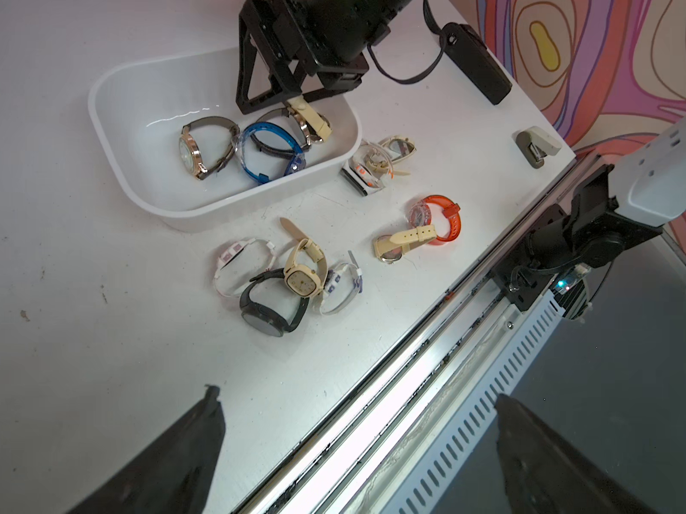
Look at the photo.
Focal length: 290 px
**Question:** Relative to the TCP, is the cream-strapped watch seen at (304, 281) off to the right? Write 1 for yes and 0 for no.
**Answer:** 0

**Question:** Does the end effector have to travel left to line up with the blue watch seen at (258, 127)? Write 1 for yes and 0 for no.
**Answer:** 1

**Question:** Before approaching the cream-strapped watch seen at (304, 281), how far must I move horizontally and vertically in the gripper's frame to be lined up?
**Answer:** 51 millimeters left; 67 millimeters down.

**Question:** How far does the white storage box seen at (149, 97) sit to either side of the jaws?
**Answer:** 218 millimeters left.

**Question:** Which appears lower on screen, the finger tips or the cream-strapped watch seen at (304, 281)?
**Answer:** The finger tips.

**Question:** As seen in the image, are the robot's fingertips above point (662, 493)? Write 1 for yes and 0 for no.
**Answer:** 1.

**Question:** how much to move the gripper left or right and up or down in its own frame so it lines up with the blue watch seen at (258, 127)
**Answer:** 113 millimeters left; 59 millimeters up.

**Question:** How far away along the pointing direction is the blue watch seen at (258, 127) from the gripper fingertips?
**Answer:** 300 millimeters.

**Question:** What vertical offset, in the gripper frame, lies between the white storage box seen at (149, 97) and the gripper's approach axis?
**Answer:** 88 millimeters up.

